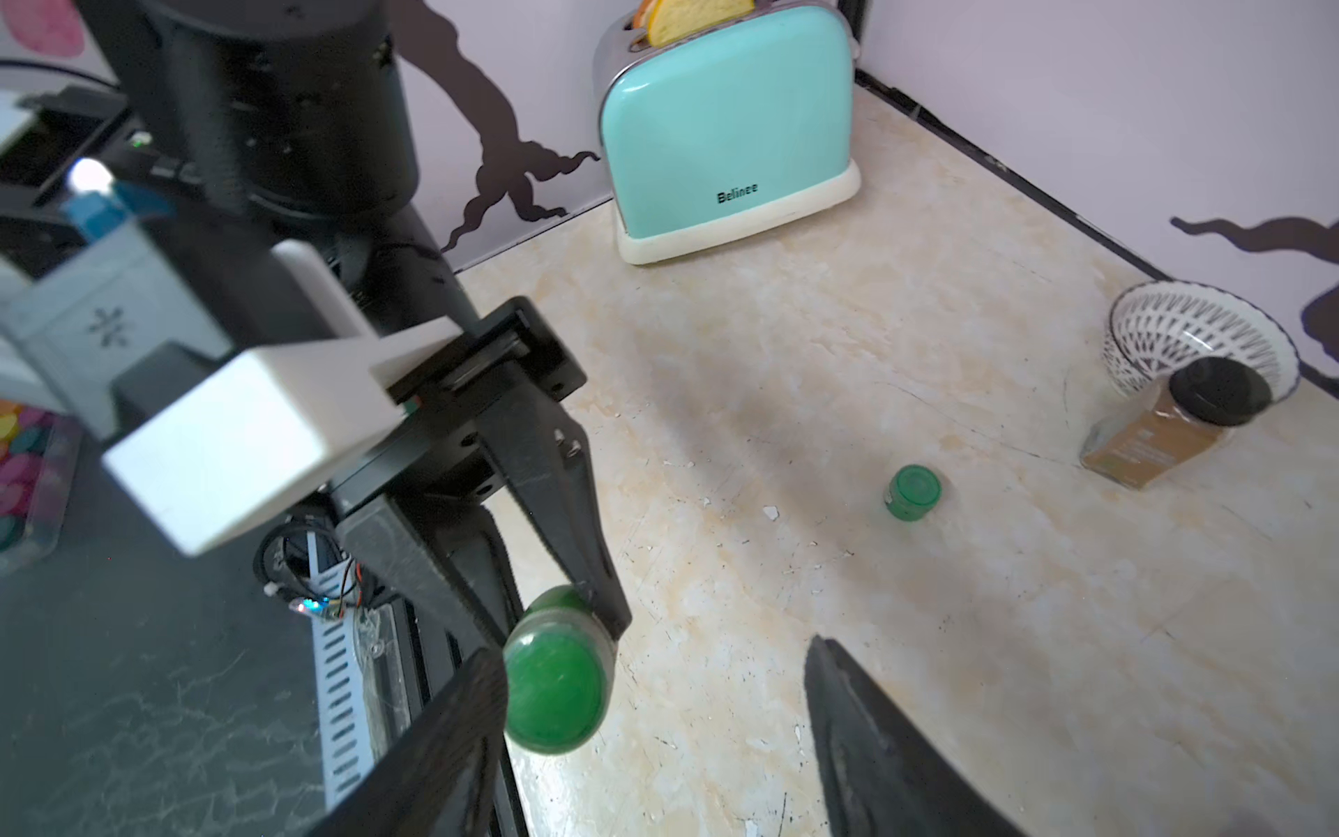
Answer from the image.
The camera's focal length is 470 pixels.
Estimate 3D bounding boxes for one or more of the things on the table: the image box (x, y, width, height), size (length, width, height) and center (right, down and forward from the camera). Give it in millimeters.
- green bottle cap: [884, 465, 57, 57], [33, 32, 36], [190, 58, 383] mm

